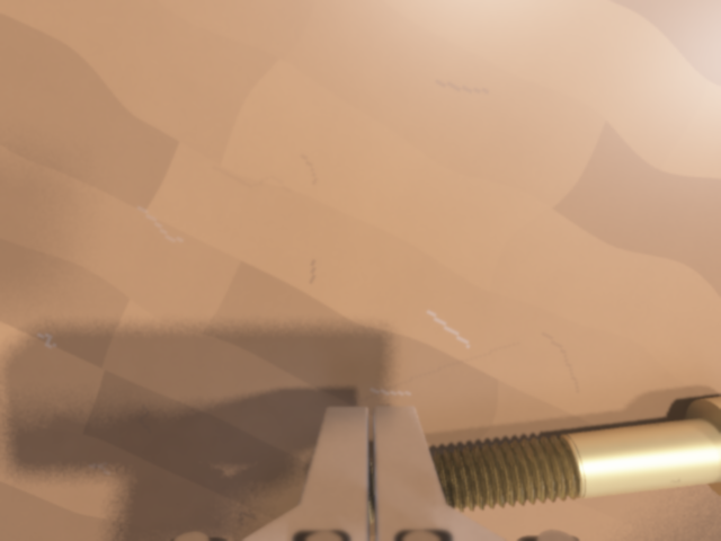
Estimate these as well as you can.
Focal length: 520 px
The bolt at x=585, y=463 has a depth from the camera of 94mm.
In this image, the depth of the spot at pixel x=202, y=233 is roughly 97mm.
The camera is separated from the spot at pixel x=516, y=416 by 107mm.
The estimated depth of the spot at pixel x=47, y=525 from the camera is 113mm.
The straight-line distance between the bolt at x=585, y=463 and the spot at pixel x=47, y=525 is 113mm.
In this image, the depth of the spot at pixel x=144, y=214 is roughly 96mm.
